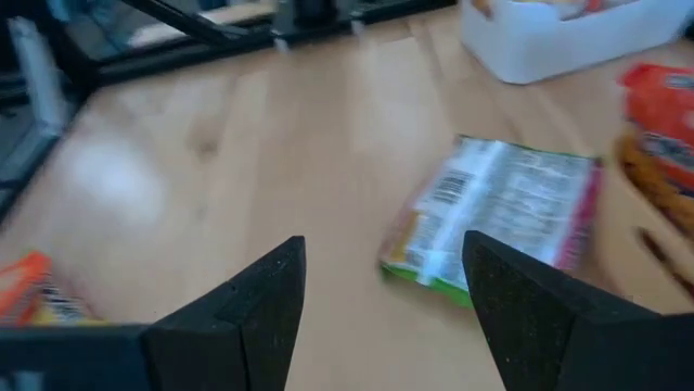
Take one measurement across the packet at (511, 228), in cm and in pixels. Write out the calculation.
Actual size ≈ 11.3 cm
Edge pixels: (406, 209), (588, 243)
Apparent size = √((588 − 406)² + (243 − 209)²) = 185 px
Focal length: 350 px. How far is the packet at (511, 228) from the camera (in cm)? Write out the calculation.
Depth = focal length × actual size ÷ apparent size = 350 × 11.3 ÷ 185 = 21.4 cm
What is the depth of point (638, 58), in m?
0.336
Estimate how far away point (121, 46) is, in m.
0.564
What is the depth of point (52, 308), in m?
0.236
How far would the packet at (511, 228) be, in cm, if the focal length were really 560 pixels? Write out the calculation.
Depth = focal length × actual size ÷ apparent size = 560 × 11.3 ÷ 185 = 34.2 cm
